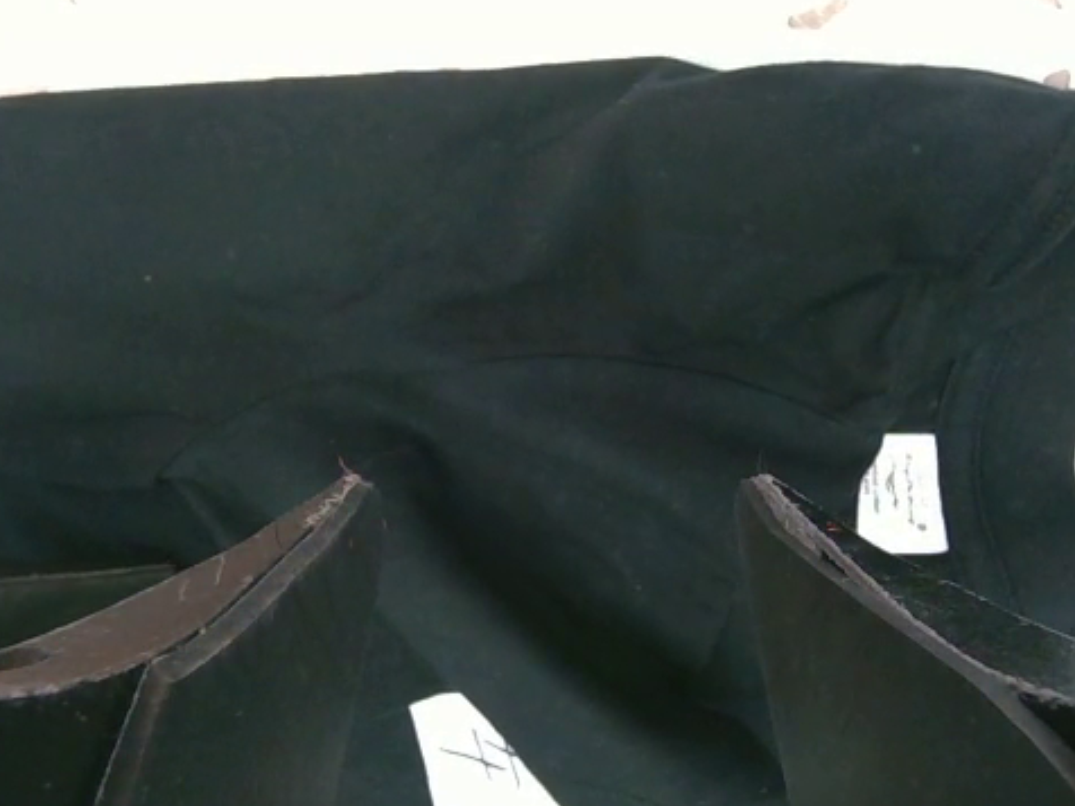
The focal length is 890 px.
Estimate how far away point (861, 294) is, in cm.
21.1
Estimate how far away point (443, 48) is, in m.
0.211
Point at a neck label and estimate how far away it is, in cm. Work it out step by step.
Pixel: (909, 493)
Edge pixels: (859, 494), (938, 494)
Span in pixels = 938 - 859 = 79 px
True span ≈ 1.9 cm
Distance = focal length × true span / span in pixels = 890 × 1.9 / 79 = 21.4 cm
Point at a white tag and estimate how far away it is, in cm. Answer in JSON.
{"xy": [484, 764], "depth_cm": 28.5}
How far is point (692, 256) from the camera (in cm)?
21.2
